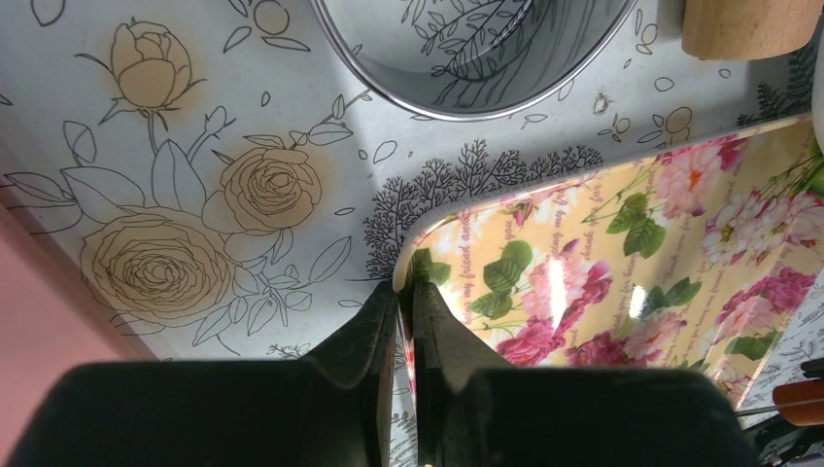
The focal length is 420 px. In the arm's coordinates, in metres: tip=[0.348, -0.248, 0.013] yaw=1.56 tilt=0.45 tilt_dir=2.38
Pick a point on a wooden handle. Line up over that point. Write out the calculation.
Wooden handle: pixel (737, 29)
Going straight down, the gripper lands at: (406, 288)
Error right in the picture ≈ 0.083 m
Error up in the picture ≈ 0.084 m
Picture right, in the arm's axes = (cos(yaw), sin(yaw)) = (cos(1.56), sin(1.56)) = (0.011, 1.000)
Picture up, in the arm's axes = (-sin(yaw), cos(yaw)) = (-1.000, 0.011)
Move = error right × picture right + error up × picture up = 0.083 × (0.011, 1.000) + 0.084 × (-1.000, 0.011) = (-0.083, 0.084) m
New position = tip + move = (0.348, -0.248) + (-0.083, 0.084) = (0.265, -0.164) m
Distance to move = √((-0.083)² + 0.084²) = 0.118 m
Lined up before moving (within 0.02 m)? 0.118 ≥ 0.02, so no
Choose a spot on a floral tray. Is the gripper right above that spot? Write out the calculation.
Floral tray: pixel (642, 265)
Going straight down, the gripper lands at: (406, 288)
Error right in the picture ≈ 0.106 m
Error up in the picture ≈ -0.011 m (as if seen from straight overhead; perspective puts the point's pixel above the landing spot)
Picture right, in the arm's axes = (cos(yaw), sin(yaw)) = (cos(1.56), sin(1.56)) = (0.011, 1.000)
Picture up, in the arm's axes = (-sin(yaw), cos(yaw)) = (-1.000, 0.011)
Move = error right × picture right + error up × picture up = 0.106 × (0.011, 1.000) + (-0.011) × (-1.000, 0.011) = (0.012, 0.106) m
New position = tip + move = (0.348, -0.248) + (0.012, 0.106) = (0.360, -0.142) m
Distance to move = √(0.012² + 0.106²) = 0.107 m
Lined up (within 0.02 m)? 0.107 ≥ 0.02, so no
